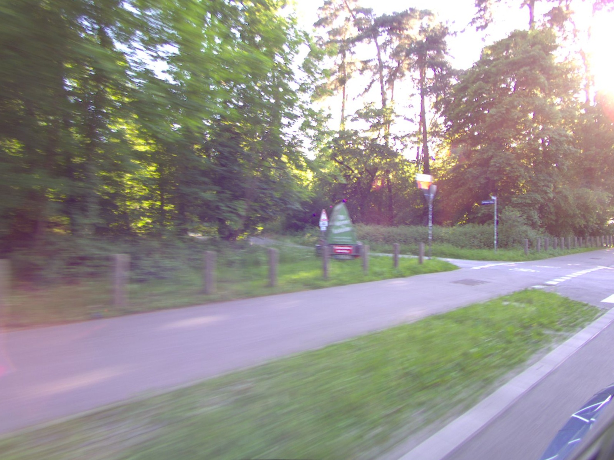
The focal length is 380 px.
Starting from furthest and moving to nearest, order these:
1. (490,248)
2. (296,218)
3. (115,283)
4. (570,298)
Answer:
1. (296,218)
2. (490,248)
3. (570,298)
4. (115,283)

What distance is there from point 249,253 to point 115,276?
4186mm

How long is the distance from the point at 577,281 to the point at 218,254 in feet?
33.5

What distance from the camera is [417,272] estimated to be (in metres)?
11.9

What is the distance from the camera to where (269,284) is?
27.2ft

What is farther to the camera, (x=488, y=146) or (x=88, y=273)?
(x=488, y=146)

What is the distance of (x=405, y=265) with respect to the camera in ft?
39.7

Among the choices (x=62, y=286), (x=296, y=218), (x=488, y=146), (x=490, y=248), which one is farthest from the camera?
(x=296, y=218)

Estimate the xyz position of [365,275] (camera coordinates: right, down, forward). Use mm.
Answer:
(1533, 1169, 10238)

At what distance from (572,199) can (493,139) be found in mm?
6376

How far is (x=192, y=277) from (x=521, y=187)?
27.7 m

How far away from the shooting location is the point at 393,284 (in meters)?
9.50

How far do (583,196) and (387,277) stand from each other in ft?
76.5

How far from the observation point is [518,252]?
19679 mm

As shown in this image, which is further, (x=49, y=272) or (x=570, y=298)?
(x=570, y=298)

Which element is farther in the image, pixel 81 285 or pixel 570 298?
pixel 570 298

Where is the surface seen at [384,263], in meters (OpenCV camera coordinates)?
(2.35, 0.99, 11.95)

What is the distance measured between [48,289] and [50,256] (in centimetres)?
71

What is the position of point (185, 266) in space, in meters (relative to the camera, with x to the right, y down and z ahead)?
(-2.83, 0.82, 8.63)

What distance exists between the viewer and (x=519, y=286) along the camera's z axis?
10164 mm

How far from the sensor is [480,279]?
1107 cm

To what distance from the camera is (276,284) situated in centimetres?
825

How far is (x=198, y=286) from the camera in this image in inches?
292
